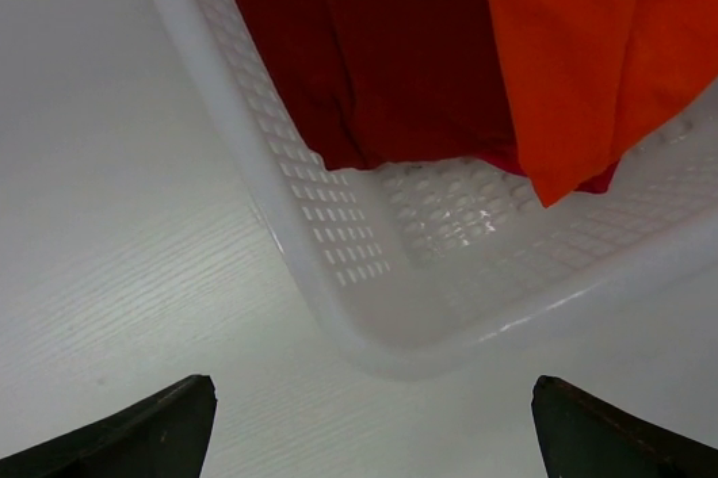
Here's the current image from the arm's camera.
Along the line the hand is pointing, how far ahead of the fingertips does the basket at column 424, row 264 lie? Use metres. 0.140 metres or so.
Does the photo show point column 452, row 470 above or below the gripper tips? Point column 452, row 470 appears below the gripper tips in the photo.
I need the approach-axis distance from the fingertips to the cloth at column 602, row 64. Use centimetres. Something like 13.1 centimetres.
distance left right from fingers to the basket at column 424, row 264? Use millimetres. For the basket at column 424, row 264: 30 millimetres to the right.
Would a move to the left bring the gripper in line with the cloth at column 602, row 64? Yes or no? no
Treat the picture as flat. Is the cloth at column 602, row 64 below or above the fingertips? In the picture, the cloth at column 602, row 64 is above the fingertips.
